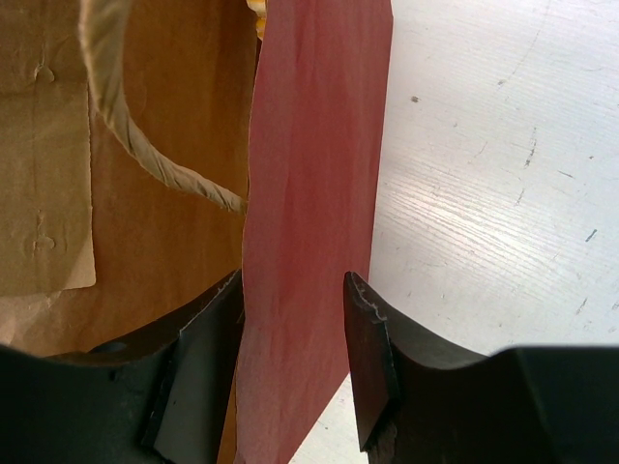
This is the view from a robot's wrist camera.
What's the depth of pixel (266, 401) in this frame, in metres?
It's 0.138 metres away.
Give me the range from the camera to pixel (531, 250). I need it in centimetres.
It's roughly 32.5 centimetres from the lens.
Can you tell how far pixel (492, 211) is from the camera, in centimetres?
33.3 centimetres from the camera.
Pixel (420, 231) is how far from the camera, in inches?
13.8 inches or so.
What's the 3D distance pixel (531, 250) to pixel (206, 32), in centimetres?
Looks like 31.4 centimetres.
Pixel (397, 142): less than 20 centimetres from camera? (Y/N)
N
